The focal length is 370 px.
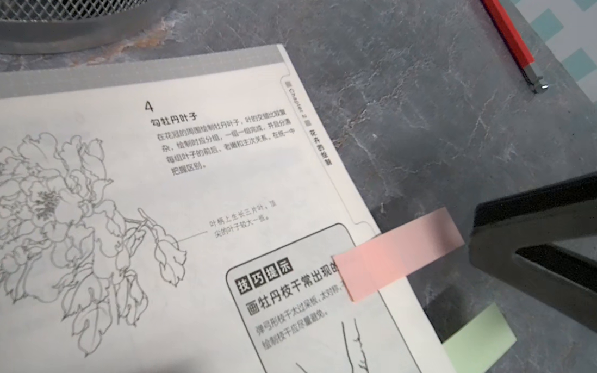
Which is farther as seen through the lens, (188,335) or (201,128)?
(201,128)

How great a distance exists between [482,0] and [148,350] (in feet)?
1.507

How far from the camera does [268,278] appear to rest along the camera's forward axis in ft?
0.433

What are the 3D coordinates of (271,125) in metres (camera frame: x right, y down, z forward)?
(-0.014, -0.026, 0.171)

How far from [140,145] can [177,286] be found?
5.2 cm

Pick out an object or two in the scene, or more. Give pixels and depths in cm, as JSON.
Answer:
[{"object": "open drawing book", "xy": [53, 336], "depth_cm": 8.7}]

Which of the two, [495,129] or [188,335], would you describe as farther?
[495,129]

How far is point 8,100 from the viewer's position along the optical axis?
0.368 feet

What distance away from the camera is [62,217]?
103mm

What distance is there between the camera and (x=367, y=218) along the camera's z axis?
175 millimetres

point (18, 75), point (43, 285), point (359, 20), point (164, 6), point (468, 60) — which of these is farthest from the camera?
point (468, 60)

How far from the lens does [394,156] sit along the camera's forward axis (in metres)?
0.236

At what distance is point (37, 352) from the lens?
0.084m

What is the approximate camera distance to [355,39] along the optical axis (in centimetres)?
27.8

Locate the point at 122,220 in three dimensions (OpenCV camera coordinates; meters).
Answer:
(-0.059, 0.010, 0.113)

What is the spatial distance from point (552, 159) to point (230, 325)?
0.324 metres

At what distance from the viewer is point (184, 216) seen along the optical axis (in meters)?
0.126

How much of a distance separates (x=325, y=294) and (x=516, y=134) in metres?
0.259
